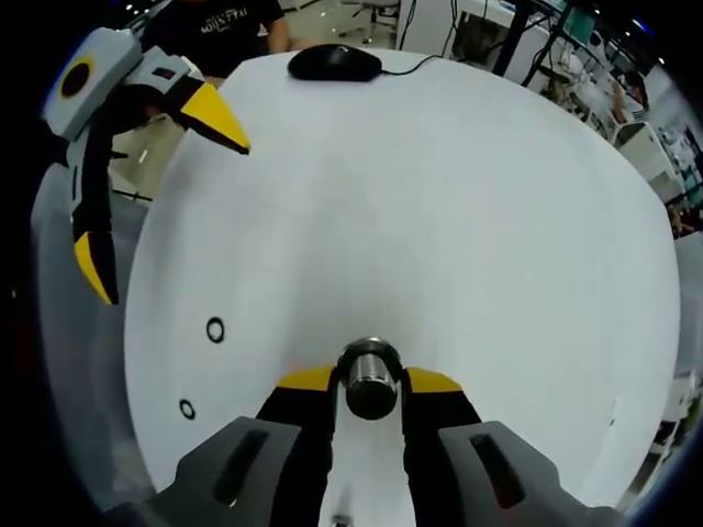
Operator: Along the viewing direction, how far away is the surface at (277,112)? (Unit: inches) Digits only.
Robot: 7.3
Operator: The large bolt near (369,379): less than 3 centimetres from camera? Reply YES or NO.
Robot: NO.
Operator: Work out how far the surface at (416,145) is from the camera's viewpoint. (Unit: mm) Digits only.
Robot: 172
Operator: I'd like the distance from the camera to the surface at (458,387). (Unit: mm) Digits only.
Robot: 79
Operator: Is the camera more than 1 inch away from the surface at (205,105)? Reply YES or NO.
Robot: YES.
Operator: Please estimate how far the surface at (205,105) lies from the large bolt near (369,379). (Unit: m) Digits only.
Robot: 0.130
